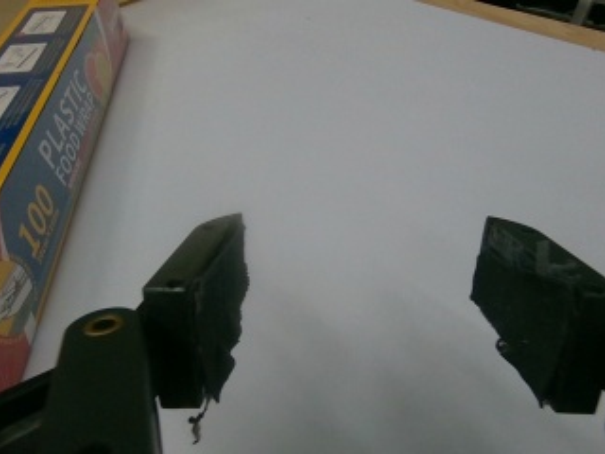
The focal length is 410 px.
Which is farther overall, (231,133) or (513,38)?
(513,38)

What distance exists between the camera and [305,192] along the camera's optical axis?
245mm

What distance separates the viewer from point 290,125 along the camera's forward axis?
0.290 meters

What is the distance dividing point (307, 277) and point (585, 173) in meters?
0.187

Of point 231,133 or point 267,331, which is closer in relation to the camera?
point 267,331

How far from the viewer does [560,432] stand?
15.2cm

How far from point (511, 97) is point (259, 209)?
0.701 feet

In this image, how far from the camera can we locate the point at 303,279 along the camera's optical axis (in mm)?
204

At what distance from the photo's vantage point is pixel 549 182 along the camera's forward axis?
241 mm

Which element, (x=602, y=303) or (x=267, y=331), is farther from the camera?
(x=267, y=331)

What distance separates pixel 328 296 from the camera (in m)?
0.198

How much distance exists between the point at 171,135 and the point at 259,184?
0.278 ft

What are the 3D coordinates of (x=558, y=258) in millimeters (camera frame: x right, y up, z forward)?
(50, -6, 78)

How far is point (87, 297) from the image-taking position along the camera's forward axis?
0.204m

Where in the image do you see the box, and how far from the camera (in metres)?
(10,171), 0.183 metres

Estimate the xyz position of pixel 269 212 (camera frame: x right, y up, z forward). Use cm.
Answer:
(-1.9, 0.8, 23.6)

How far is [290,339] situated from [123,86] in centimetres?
26.6

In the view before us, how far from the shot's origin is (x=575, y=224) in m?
0.219
